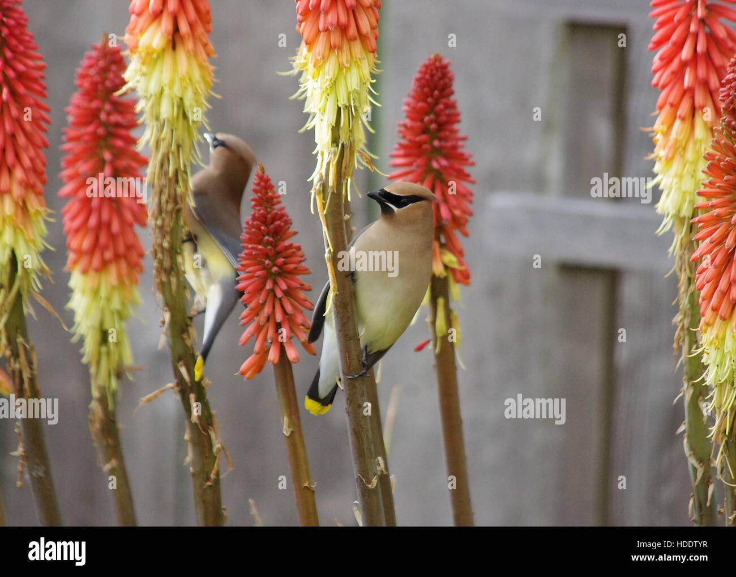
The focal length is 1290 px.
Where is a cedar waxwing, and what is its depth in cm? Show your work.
Pixel: (217, 232)
Opposite edges: (199, 378), (226, 135)
Apparent span = √((226 - 199)² + (378 - 135)²) = 244 px
Physical span ≈ 14.8 cm
Distance from the camera = focal length · physical span / apparent span = 1290 · 14.8 / 244 = 78.2 cm
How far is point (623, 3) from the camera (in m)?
0.834
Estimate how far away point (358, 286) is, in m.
0.752
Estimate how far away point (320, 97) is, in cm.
73.8
